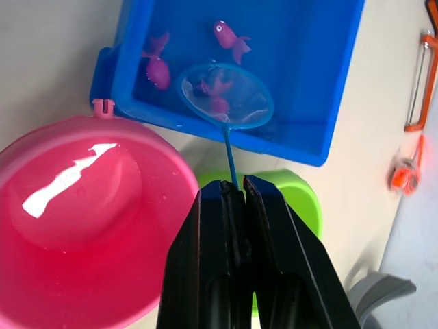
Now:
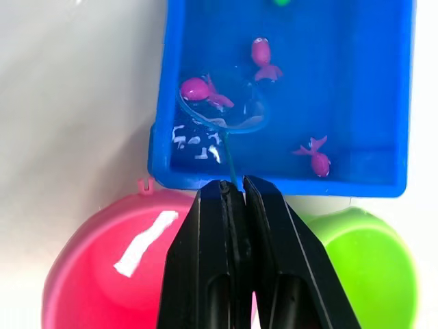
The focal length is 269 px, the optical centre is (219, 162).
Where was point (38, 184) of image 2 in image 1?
out of view
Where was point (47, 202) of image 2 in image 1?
out of view
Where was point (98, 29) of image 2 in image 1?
out of view
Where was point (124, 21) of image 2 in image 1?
out of view
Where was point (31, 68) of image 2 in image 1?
out of view
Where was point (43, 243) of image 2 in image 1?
out of view
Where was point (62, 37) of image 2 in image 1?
out of view
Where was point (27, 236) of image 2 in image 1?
out of view
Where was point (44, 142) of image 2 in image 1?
out of view
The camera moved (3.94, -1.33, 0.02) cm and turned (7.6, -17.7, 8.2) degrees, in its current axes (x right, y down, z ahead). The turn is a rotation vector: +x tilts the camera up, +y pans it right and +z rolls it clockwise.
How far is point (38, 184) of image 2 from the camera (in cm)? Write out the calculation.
In image 1: out of view, so can't triangulate
Depth by eye ≈ 22.3 cm
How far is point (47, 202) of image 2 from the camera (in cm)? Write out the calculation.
In image 1: out of view, so can't triangulate
Depth by eye ≈ 22.4 cm
